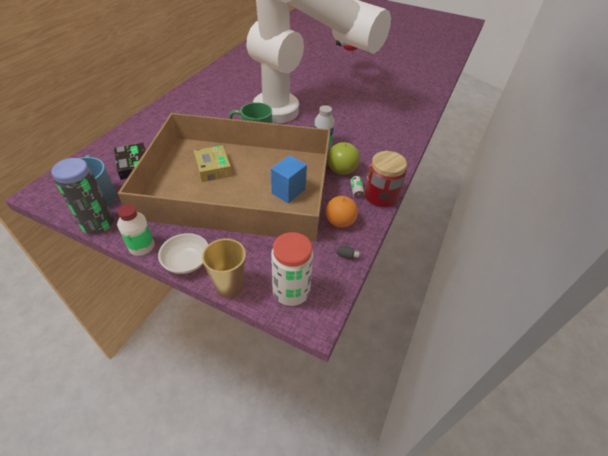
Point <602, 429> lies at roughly 139.2 cm from the camera.
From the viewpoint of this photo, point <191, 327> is 159.5 cm away.
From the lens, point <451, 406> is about 55.5 cm away.
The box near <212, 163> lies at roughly 90.3 cm from the camera.
